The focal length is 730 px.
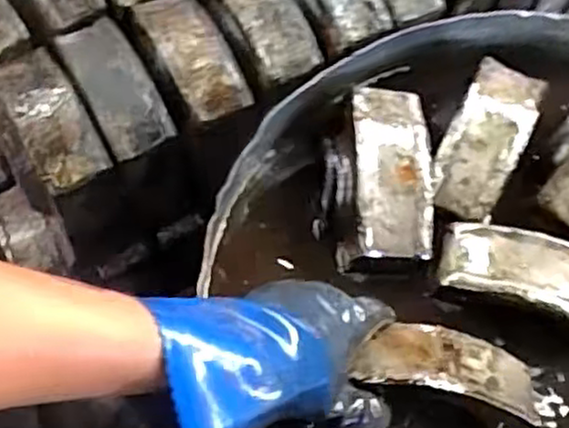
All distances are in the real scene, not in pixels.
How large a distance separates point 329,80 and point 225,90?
0.101 metres

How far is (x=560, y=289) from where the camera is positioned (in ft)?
1.825

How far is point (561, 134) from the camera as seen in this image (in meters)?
0.653

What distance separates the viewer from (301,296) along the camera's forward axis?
0.495 meters

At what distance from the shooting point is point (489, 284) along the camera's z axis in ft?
1.839

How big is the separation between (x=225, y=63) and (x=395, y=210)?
0.224m

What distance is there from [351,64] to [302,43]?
0.087 meters

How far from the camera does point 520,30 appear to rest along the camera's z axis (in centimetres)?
68.1

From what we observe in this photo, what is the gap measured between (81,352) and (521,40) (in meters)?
0.504

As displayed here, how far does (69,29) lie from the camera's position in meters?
0.705

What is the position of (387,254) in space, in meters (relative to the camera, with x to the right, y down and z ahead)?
(0.081, 0.033, 0.577)

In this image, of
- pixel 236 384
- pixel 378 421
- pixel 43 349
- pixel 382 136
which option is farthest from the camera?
pixel 382 136

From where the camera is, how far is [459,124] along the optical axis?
2.035ft

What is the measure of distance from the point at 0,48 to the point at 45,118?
94 millimetres

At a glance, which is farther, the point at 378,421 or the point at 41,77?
the point at 41,77

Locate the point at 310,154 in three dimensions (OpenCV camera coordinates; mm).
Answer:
(23, -54, 680)

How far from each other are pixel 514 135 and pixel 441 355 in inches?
8.16

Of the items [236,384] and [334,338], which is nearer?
[236,384]

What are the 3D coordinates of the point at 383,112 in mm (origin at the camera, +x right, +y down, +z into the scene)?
(82, -84, 620)

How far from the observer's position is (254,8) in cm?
71.2

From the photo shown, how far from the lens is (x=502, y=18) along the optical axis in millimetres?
676

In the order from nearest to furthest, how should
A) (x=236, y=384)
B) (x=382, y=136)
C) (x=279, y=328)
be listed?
(x=236, y=384)
(x=279, y=328)
(x=382, y=136)
